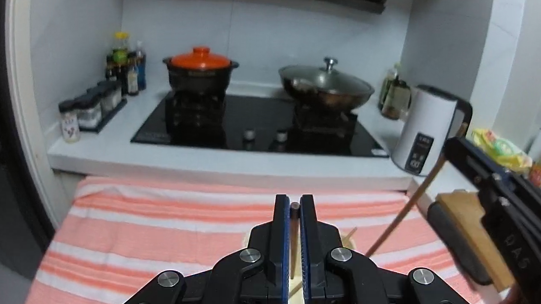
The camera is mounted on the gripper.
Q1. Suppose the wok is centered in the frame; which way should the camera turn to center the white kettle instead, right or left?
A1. right

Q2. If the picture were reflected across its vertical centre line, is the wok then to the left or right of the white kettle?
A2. right

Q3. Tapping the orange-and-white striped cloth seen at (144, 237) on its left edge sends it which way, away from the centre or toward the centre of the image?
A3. toward the centre

